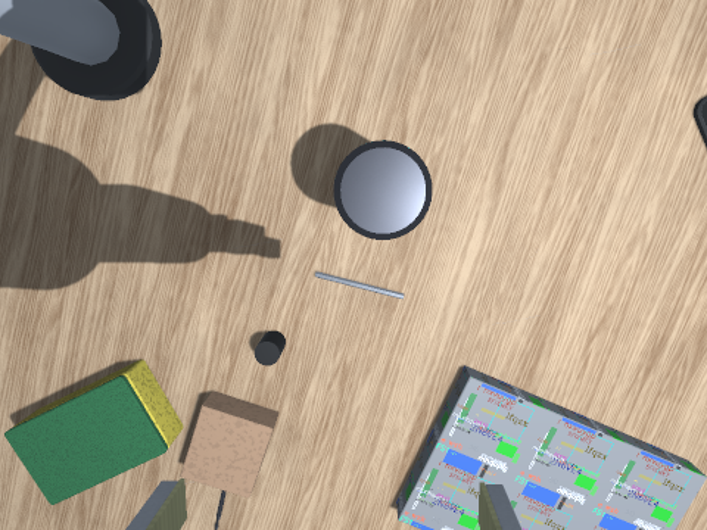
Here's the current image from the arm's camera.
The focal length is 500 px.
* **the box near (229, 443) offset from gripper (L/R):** 11cm to the left
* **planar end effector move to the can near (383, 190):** 1cm to the right, 7cm up
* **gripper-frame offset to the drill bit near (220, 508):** 13cm to the left, 21cm down, 30cm forward
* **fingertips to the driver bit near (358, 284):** 29cm
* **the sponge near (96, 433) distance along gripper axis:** 26cm
